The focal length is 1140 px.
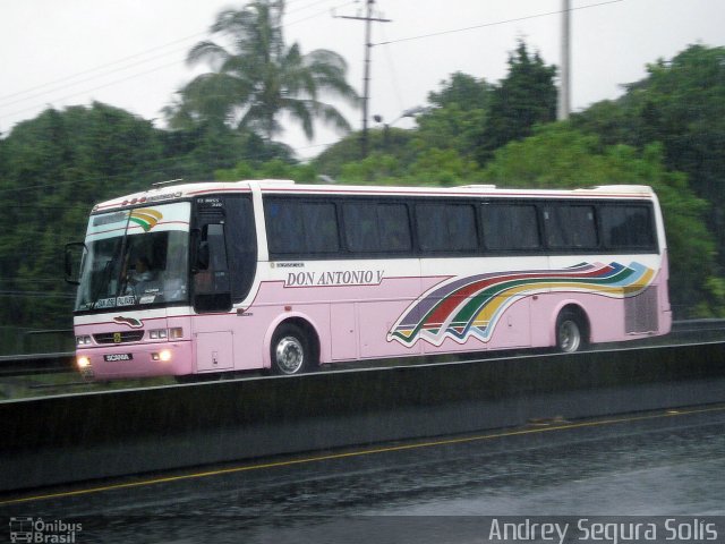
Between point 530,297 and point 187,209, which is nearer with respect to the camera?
point 187,209

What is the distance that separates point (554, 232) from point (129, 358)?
9.55 meters

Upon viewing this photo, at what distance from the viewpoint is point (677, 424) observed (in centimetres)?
1234

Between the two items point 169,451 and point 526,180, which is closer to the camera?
point 169,451

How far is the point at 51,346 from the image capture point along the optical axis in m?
27.2

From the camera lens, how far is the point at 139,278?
17500mm

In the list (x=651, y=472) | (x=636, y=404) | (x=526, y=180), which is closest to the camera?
(x=651, y=472)

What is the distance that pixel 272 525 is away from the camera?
7504mm

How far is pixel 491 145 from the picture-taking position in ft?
163

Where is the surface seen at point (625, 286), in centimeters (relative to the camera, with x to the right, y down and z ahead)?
(554, 30, 2389)

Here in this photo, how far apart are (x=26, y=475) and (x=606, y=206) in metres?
17.5

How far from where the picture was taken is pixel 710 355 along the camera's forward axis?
14102 millimetres

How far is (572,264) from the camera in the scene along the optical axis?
75.5 ft

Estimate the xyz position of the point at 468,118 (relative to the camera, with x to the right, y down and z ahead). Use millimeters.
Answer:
(7089, -10273, 76062)

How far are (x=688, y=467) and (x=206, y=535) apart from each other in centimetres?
440

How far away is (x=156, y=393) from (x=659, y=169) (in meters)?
31.4

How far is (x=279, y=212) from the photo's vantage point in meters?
18.5

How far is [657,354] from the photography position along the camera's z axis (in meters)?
13.6

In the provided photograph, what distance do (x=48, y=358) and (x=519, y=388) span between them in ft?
36.2

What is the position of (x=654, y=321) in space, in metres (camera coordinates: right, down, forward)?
(6.26, 1.06, 24.39)

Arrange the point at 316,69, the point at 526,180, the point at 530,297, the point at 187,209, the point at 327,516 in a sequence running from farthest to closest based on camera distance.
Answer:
the point at 316,69 → the point at 526,180 → the point at 530,297 → the point at 187,209 → the point at 327,516

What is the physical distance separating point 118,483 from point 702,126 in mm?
43953
